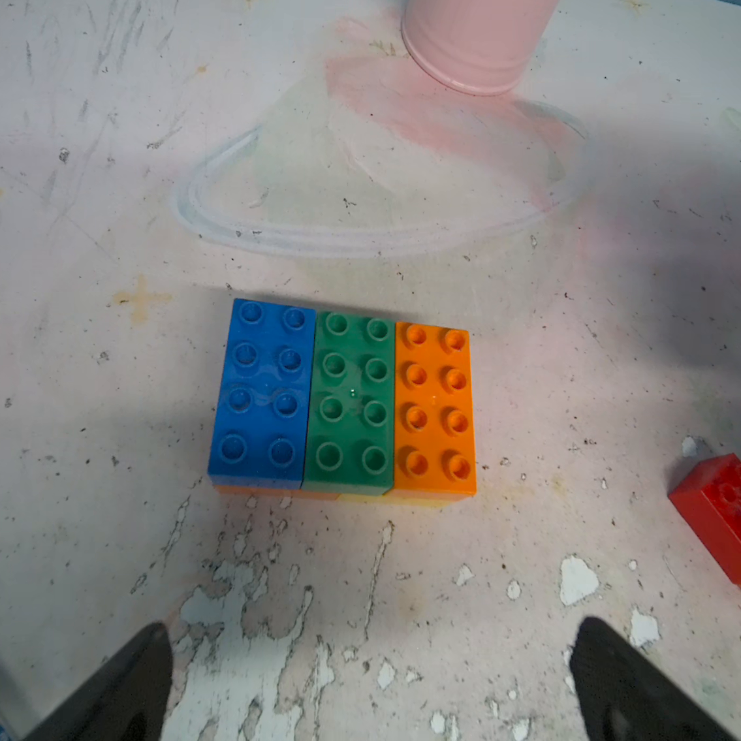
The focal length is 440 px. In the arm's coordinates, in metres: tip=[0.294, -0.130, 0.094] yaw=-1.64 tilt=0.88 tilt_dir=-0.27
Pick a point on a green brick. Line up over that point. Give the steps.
Green brick: at (350, 440)
Going straight down, the gripper lands at: (321, 600)
Offset right in the picture ≈ 0.003 m
Offset up in the picture ≈ 0.051 m
Picture right, in the arm's axes = (cos(yaw), sin(yaw)) = (cos(-1.64), sin(-1.64)) = (-0.069, -0.998)
Picture up, in the arm's axes = (-sin(yaw), cos(yaw)) = (0.998, -0.069)
Move = offset right × picture right + offset up × picture up = 0.003 × (-0.069, -0.998) + 0.051 × (0.998, -0.069) = (0.051, -0.007) m
Target = tip + move = (0.294, -0.130) + (0.051, -0.007) = (0.345, -0.137) m
Distance to move = √(0.051² + (-0.007)²) = 0.051 m
Lined up to begin with (within 0.02 m)? 0.051 ≥ 0.02, so no
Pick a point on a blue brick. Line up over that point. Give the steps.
Blue brick: at (267, 367)
Going straight down, the gripper lands at: (321, 600)
Offset right in the picture ≈ -0.028 m
Offset up in the picture ≈ 0.075 m
Picture right, in the arm's axes = (cos(yaw), sin(yaw)) = (cos(-1.64), sin(-1.64)) = (-0.069, -0.998)
Picture up, in the arm's axes = (-sin(yaw), cos(yaw)) = (0.998, -0.069)
Move = offset right × picture right + offset up × picture up = -0.028 × (-0.069, -0.998) + 0.075 × (0.998, -0.069) = (0.077, 0.023) m
Target = tip + move = (0.294, -0.130) + (0.077, 0.023) = (0.371, -0.107) m
Distance to move = √(0.077² + 0.023²) = 0.080 m
Lined up to begin with (within 0.02 m)? 0.080 ≥ 0.02, so no
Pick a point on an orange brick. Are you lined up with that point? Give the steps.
Orange brick: at (437, 467)
Going straight down, the gripper lands at: (321, 600)
Offset right in the picture ≈ 0.035 m
Offset up in the picture ≈ 0.043 m
Picture right, in the arm's axes = (cos(yaw), sin(yaw)) = (cos(-1.64), sin(-1.64)) = (-0.069, -0.998)
Picture up, in the arm's axes = (-sin(yaw), cos(yaw)) = (0.998, -0.069)
Move = offset right × picture right + offset up × picture up = 0.035 × (-0.069, -0.998) + 0.043 × (0.998, -0.069) = (0.040, -0.038) m
Target = tip + move = (0.294, -0.130) + (0.040, -0.038) = (0.334, -0.168) m
Distance to move = √(0.040² + (-0.038)²) = 0.055 m
Lined up (within 0.02 m)? 0.055 ≥ 0.02, so no
